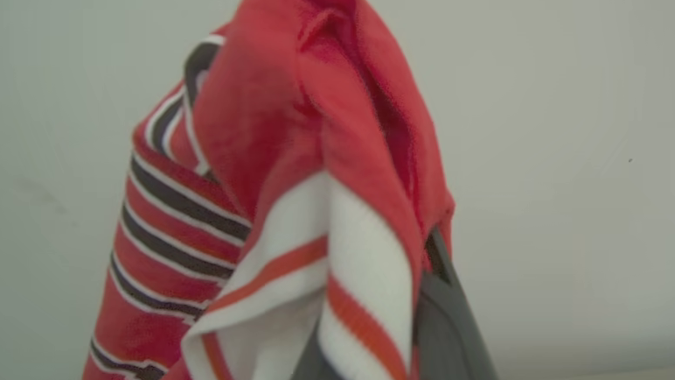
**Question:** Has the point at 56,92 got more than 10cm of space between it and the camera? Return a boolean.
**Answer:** true

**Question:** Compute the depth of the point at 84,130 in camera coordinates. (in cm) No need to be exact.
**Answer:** Estimated at 31cm.

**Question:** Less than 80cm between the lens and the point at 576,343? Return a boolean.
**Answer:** true

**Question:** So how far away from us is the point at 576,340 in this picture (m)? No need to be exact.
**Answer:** 0.49m, roughly.

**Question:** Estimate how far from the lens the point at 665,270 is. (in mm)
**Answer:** Its depth is about 471mm.

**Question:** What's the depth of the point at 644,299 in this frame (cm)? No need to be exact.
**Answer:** 49cm, roughly.

